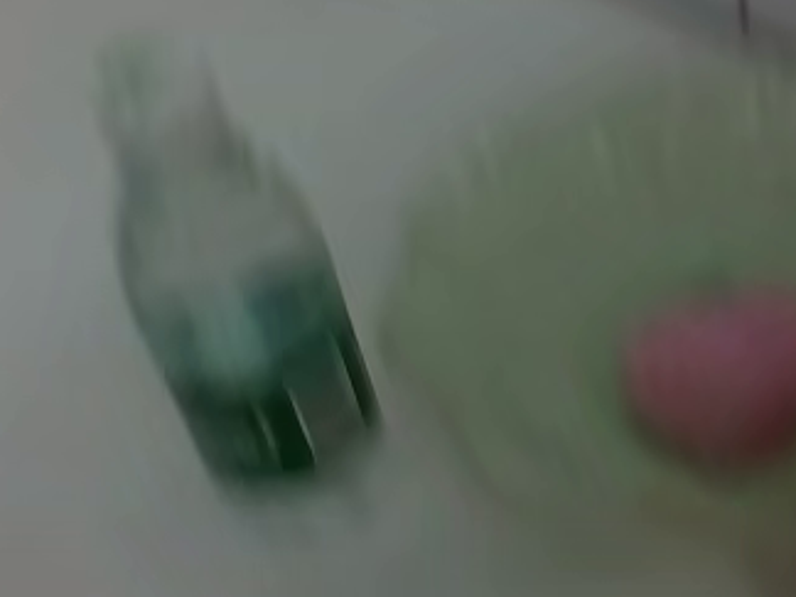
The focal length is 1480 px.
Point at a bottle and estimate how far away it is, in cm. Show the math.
Pixel: (222, 259)
Edges: (126, 286), (315, 223)
Size in the image = √((315 − 126)² + (286 − 223)²) = 199 px
Actual size ≈ 5.6 cm
Depth = focal length × actual size ÷ size in the image = 1480 × 5.6 ÷ 199 = 41.6 cm
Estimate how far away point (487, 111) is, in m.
0.605
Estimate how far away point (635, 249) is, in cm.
52.0
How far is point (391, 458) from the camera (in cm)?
47.5
